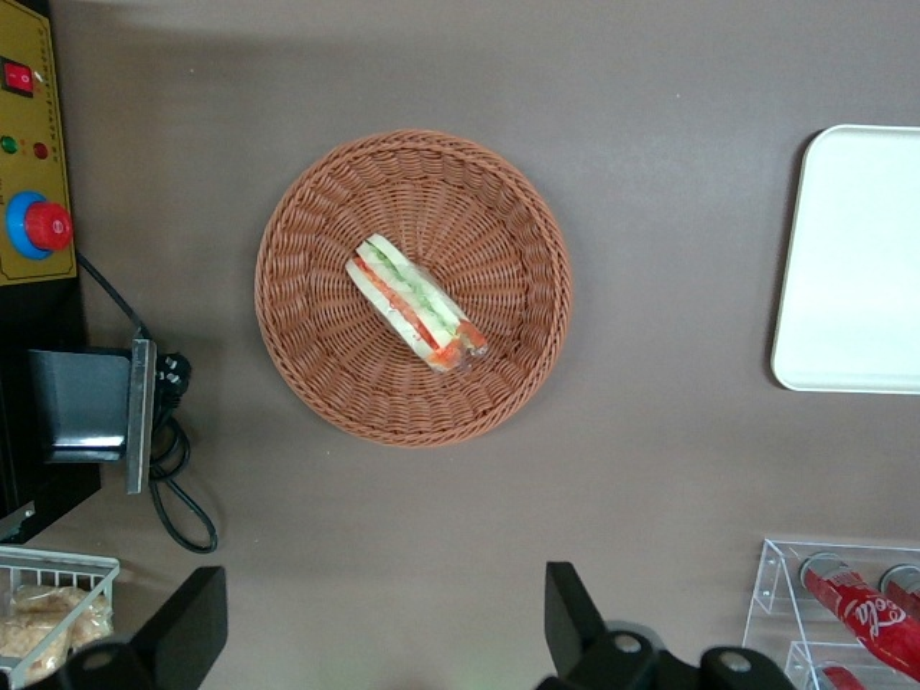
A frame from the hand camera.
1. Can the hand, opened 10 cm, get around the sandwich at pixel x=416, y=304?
Yes
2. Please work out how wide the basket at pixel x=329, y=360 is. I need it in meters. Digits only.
0.289
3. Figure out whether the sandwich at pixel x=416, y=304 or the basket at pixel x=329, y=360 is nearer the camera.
sandwich
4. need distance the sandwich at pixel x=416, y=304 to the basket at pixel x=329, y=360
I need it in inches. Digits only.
5.6
